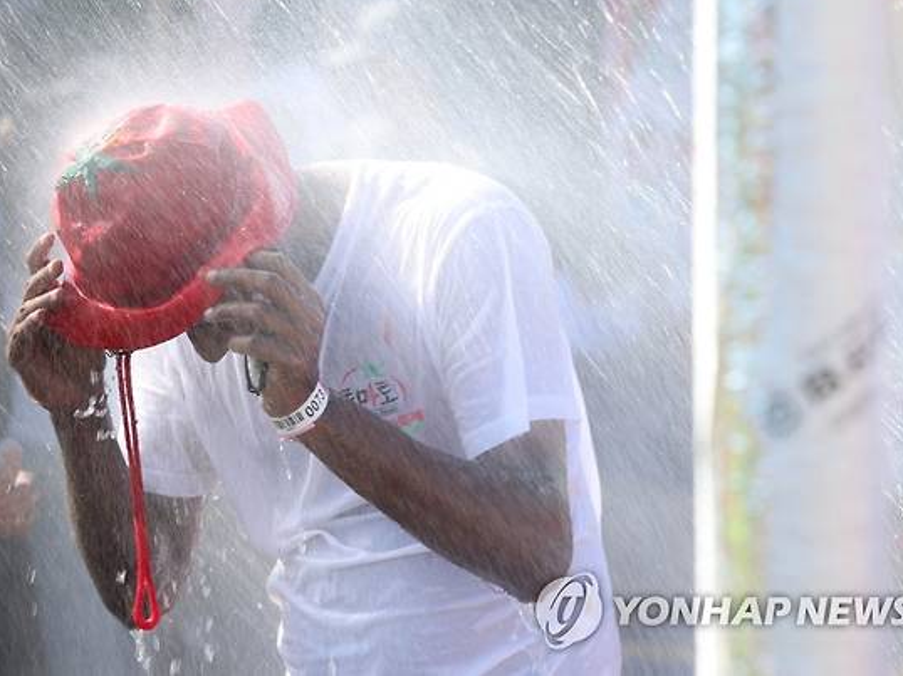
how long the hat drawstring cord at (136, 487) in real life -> 0.25 meters.
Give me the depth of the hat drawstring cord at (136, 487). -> Depth: 2.30 meters.
